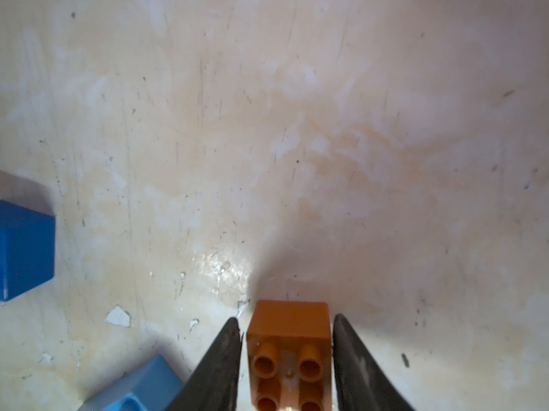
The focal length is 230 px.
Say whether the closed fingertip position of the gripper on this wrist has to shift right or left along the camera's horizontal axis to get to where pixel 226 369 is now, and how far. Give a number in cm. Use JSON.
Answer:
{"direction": "left", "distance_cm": 2.0}

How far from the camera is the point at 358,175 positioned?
89 mm

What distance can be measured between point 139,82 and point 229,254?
0.077 metres

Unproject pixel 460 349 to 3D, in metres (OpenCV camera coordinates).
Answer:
(0.079, 0.057, 0.096)

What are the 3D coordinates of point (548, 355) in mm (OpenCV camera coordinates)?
(111, 56, 90)

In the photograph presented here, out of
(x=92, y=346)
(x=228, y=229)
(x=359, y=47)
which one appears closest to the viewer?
(x=359, y=47)

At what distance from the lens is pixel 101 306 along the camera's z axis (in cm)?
12.2

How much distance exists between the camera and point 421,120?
0.081m

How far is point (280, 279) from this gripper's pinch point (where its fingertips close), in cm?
1.9

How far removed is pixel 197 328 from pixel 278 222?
0.065 meters

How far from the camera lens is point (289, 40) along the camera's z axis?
8.3 centimetres

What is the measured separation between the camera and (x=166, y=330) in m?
0.119

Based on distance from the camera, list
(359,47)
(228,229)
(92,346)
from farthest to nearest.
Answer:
(92,346) > (228,229) > (359,47)

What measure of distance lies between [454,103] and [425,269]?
6.0cm

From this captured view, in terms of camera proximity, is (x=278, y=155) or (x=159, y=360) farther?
(x=159, y=360)

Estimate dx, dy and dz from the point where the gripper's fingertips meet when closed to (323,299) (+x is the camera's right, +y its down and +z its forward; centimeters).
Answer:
(1.7, -0.9, 0.5)

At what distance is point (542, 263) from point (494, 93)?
0.063 metres

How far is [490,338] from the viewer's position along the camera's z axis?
9.3 centimetres

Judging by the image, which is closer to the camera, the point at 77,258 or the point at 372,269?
the point at 372,269

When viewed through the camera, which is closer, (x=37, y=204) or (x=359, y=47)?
(x=359, y=47)

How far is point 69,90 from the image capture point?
0.102m

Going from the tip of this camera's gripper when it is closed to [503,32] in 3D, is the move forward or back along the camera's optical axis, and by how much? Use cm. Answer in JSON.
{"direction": "back", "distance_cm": 2.5}

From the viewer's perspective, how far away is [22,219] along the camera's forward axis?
10.8 centimetres

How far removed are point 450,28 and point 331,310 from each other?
0.109m

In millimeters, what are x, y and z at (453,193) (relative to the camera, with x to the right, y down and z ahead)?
(68, -4, 84)

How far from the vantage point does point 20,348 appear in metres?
0.138
